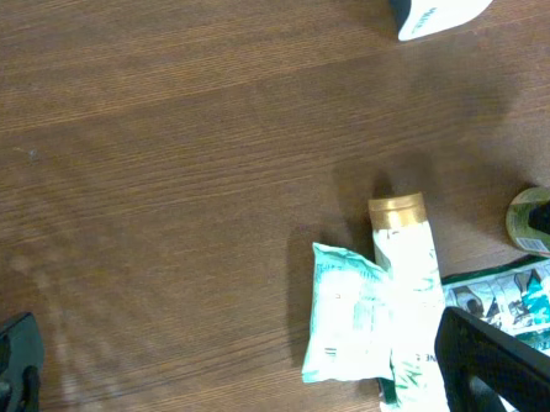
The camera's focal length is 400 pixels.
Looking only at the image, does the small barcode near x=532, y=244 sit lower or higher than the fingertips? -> In the image, the small barcode near x=532, y=244 appears higher than the fingertips.
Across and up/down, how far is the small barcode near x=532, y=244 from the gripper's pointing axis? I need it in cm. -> Move the gripper 26.4 centimeters to the right and 13.0 centimeters down.
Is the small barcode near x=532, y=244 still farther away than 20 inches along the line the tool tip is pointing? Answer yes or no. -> No.
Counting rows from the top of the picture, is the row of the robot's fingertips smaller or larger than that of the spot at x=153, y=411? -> The row number is smaller for the robot's fingertips.
